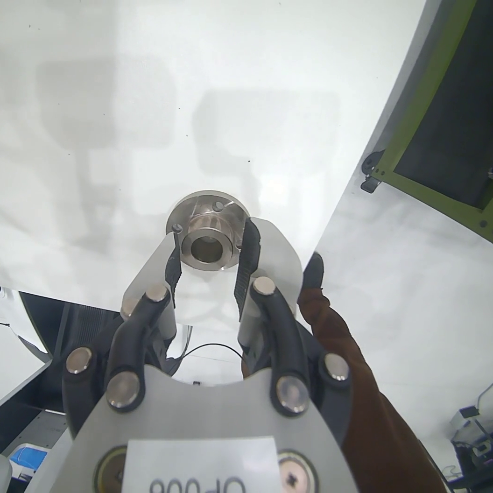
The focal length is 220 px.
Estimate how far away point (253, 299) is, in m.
0.083
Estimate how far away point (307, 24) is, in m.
0.088
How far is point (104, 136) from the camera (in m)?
0.121
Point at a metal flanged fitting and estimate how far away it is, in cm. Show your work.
Pixel: (207, 224)
Endpoints: (196, 268), (214, 191)
Apparent size = sqrt((214 - 196)^2 + (268 - 191)^2) = 79 px
True size: about 5.0 cm
Distance from the camera = focal length * true size / apparent size = 220 * 5.0 / 79 = 13.9 cm
